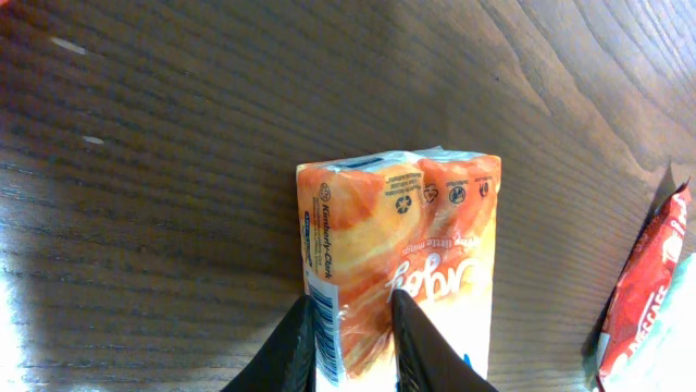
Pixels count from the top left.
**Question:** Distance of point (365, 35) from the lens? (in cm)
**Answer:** 10.1 cm

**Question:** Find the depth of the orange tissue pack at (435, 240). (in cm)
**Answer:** 9.4 cm

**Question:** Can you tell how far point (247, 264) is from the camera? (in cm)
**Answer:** 9.3 cm

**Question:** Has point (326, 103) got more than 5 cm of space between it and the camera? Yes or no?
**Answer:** yes

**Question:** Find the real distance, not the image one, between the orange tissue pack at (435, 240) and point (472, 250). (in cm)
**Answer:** 1.5 cm

